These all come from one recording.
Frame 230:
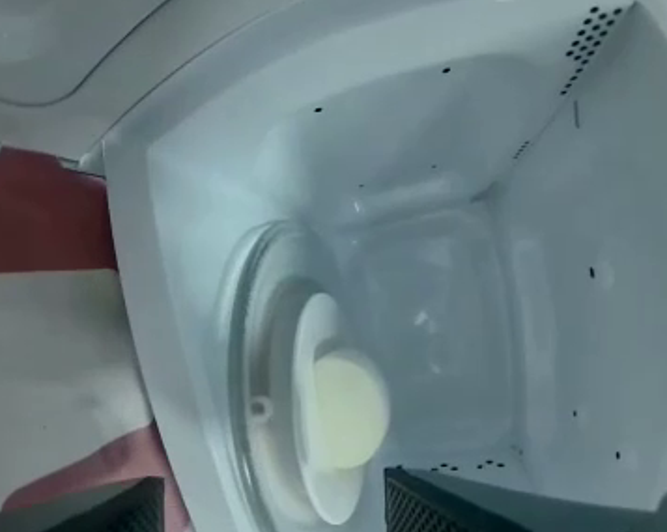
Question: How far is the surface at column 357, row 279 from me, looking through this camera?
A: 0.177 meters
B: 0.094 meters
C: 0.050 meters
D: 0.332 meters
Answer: D

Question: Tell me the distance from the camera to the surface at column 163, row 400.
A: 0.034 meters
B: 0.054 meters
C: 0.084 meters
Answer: C

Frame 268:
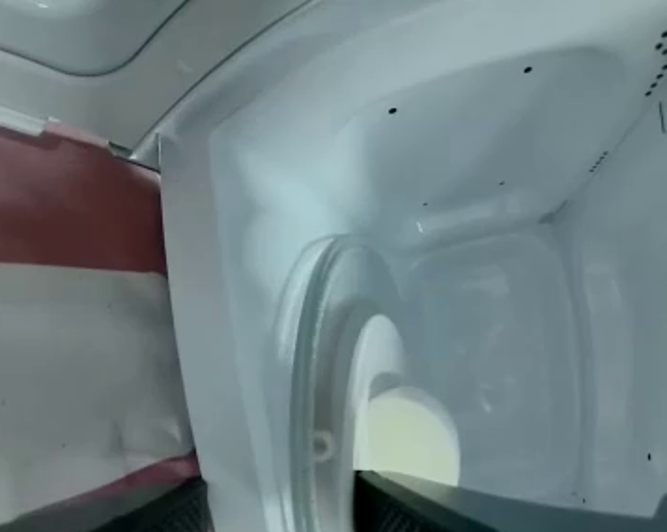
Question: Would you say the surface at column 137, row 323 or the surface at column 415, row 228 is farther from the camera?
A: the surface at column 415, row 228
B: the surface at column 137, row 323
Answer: A

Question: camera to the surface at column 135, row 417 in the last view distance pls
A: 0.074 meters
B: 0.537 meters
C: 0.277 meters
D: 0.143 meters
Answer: A

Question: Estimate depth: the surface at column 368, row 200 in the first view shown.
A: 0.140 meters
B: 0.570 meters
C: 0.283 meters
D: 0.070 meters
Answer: C

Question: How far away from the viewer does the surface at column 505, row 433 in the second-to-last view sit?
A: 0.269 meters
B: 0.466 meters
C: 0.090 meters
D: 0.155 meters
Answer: A

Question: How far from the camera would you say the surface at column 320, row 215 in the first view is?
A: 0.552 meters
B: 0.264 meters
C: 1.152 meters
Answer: B

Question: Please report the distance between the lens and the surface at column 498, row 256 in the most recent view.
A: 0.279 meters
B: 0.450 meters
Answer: A

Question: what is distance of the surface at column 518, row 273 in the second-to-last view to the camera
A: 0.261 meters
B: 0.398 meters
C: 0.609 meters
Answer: A

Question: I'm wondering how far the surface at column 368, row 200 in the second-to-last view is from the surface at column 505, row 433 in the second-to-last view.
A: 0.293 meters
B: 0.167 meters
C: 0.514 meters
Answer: A

